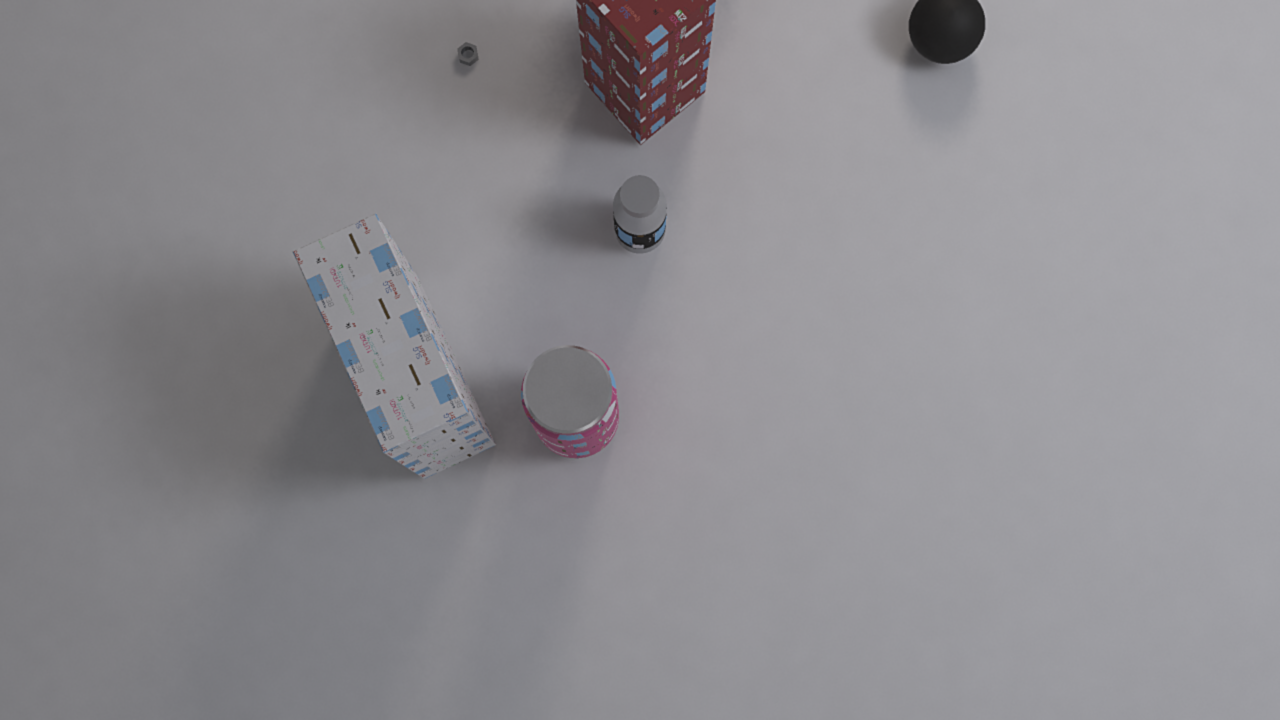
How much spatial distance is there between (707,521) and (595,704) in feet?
0.55

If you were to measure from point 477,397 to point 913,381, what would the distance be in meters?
0.35

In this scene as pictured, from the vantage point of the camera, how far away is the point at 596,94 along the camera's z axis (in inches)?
48.91

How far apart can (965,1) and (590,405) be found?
0.46 metres

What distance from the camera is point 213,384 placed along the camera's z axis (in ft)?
3.96

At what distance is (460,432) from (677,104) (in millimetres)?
341

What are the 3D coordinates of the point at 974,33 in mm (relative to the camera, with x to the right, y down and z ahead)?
(270, -264, 1202)

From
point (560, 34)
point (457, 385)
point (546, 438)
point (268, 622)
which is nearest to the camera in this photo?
point (457, 385)

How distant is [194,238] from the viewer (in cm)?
122.8

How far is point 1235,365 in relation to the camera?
1.21 m

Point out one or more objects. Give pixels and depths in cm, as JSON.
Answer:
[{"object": "nut", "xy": [463, 50], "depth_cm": 125.1}, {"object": "box", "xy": [393, 348], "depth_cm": 101.3}]

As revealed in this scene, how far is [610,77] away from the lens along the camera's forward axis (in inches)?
45.64

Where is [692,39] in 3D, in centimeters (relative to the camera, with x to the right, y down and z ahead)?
(3.9, -23.7, 109.9)

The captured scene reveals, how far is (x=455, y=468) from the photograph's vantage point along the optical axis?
1.19 metres

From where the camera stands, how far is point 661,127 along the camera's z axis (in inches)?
48.83

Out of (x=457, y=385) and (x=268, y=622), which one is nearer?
(x=457, y=385)

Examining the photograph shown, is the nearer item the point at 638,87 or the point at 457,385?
the point at 457,385

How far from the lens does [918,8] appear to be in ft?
3.97
